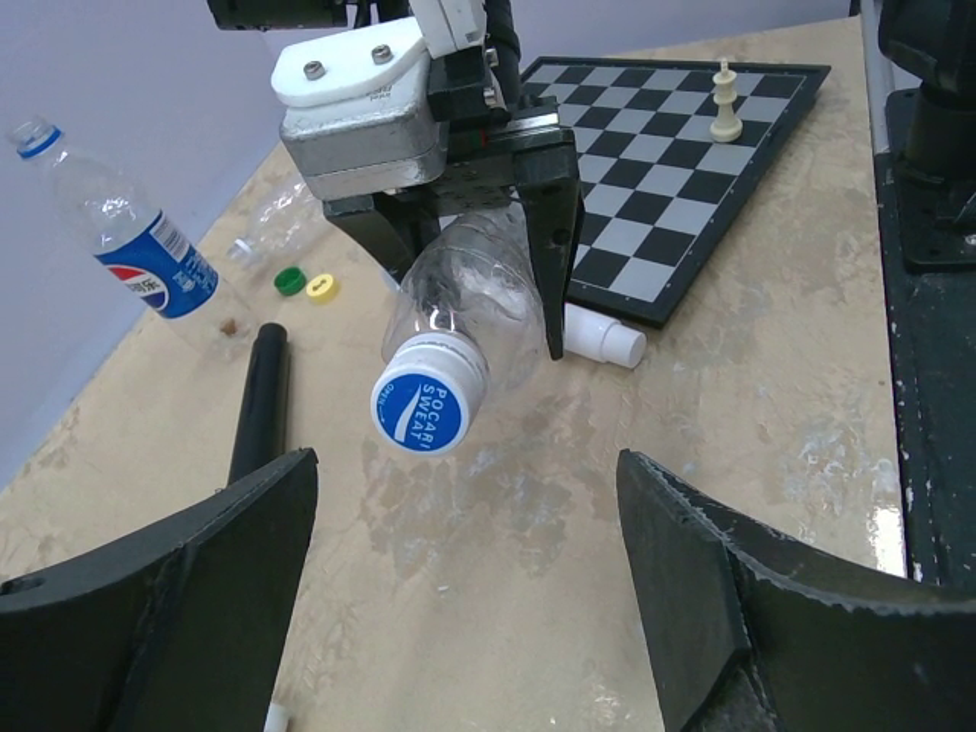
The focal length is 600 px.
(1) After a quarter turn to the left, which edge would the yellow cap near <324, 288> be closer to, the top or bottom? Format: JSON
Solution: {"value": "bottom"}
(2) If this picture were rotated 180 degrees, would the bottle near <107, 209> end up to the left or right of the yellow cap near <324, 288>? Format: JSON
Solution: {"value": "right"}
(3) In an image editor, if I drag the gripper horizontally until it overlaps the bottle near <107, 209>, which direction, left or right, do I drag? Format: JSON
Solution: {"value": "left"}
